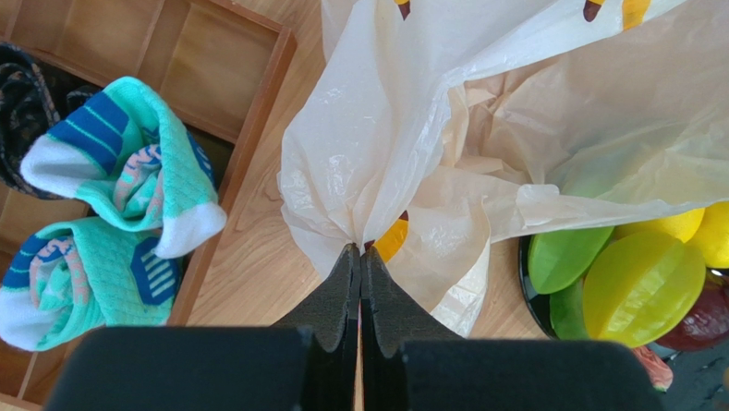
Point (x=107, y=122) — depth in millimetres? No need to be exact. 253 millimetres
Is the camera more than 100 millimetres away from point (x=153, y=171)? yes
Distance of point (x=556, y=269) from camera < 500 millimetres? yes
